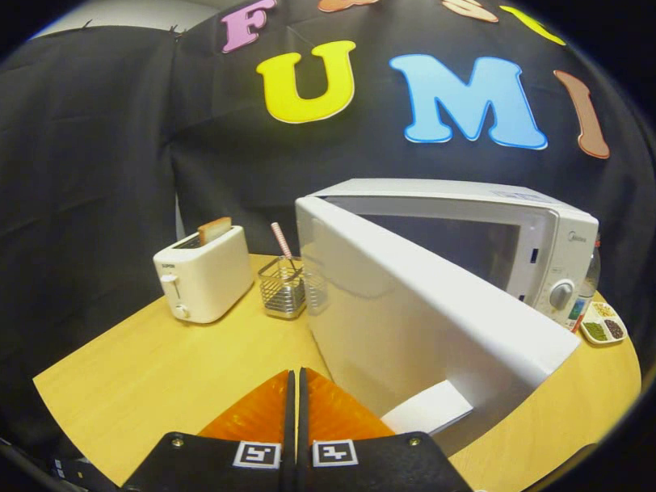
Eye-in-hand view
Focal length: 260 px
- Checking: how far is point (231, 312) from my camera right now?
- 0.501 m
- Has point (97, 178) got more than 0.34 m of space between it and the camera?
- Yes
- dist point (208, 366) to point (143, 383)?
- 0.118 m
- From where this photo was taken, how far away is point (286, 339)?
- 0.409 m
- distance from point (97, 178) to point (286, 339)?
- 0.839 m
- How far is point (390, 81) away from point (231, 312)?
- 0.734 m
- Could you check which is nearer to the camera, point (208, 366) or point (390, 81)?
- Point (208, 366)
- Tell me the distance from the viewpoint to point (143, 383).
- 0.281 m
